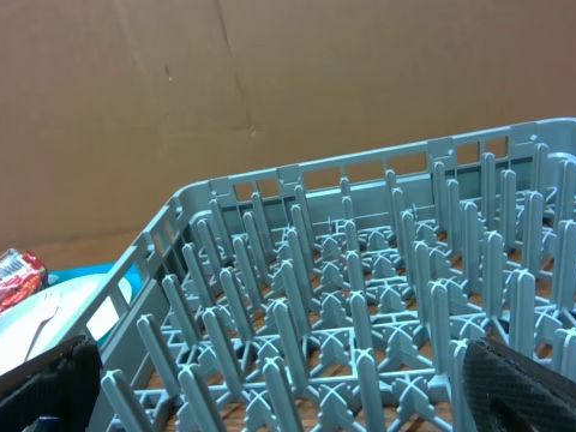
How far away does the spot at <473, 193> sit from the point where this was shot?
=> approximately 48.6 cm
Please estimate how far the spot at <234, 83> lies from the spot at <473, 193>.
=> approximately 36.0 cm
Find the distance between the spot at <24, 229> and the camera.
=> approximately 74.0 cm
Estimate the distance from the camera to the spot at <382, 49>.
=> approximately 52.3 cm
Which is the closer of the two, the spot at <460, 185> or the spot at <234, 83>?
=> the spot at <460, 185>
